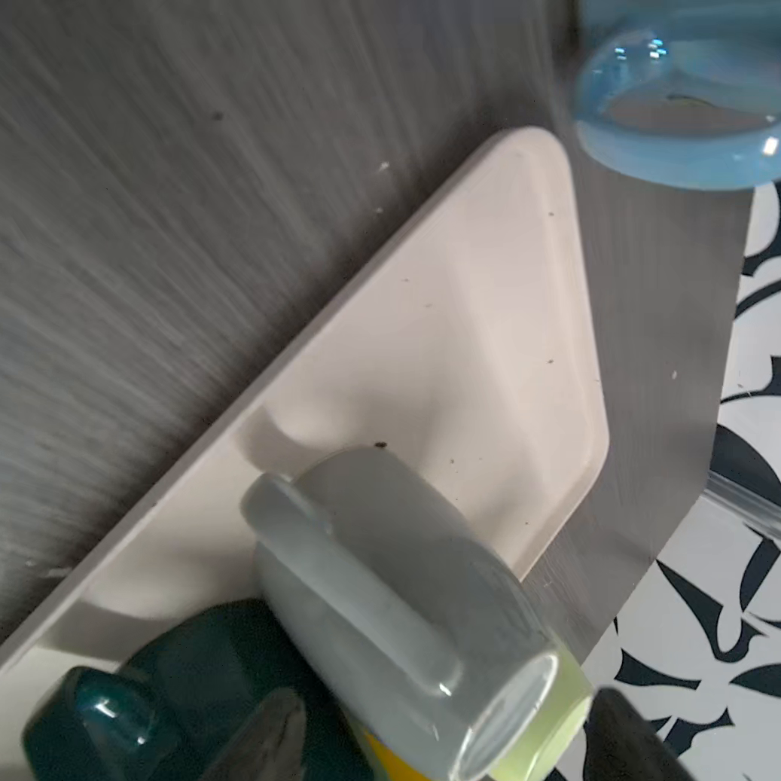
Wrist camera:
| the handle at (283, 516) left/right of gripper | Left |
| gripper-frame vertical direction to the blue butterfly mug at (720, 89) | Up |
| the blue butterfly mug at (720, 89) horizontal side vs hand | Right |
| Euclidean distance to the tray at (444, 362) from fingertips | 14.8 cm |
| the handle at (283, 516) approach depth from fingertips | 6.5 cm |
